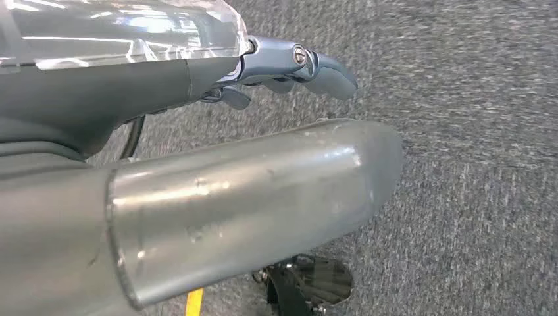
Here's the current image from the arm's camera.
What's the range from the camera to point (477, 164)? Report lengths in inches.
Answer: 6.1 inches
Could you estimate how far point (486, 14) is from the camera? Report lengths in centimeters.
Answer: 16.5 centimeters
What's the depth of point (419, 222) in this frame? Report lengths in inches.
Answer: 6.4 inches
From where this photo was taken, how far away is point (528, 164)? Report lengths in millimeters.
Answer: 146 millimeters
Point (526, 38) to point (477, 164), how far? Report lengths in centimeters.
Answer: 7.4 centimeters
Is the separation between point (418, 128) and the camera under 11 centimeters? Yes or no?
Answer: no
